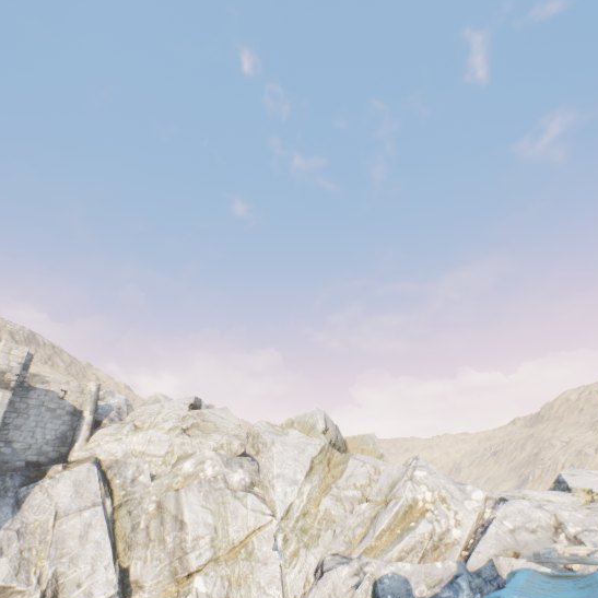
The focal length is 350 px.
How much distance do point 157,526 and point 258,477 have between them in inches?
285

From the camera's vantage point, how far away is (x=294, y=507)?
22689 millimetres

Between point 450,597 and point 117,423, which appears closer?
point 450,597

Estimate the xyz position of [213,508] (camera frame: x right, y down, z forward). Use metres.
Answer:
(-5.72, 14.20, 22.75)

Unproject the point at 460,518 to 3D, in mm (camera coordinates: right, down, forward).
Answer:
(8619, 11836, 18206)

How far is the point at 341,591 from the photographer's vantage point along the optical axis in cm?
1644

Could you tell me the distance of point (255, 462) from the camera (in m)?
26.7

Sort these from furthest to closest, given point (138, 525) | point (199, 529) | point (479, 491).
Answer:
point (138, 525) → point (199, 529) → point (479, 491)

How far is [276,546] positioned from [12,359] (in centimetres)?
2024

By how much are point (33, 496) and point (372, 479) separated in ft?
74.6

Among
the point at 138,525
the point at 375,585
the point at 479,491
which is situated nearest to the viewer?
the point at 375,585

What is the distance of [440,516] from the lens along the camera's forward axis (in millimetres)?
18537

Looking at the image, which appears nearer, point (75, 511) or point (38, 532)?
point (38, 532)

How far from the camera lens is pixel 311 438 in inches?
1106

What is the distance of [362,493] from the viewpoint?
79.2 ft

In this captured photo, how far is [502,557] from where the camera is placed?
1610 cm

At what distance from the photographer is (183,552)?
20.6 metres

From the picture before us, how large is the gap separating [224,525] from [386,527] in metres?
10.3

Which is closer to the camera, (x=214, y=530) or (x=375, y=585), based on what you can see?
(x=375, y=585)

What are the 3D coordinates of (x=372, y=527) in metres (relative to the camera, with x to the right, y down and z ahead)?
(4.20, 13.25, 19.54)

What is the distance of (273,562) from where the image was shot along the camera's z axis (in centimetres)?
1992

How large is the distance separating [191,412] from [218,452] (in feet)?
19.2

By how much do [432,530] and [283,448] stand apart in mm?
12066
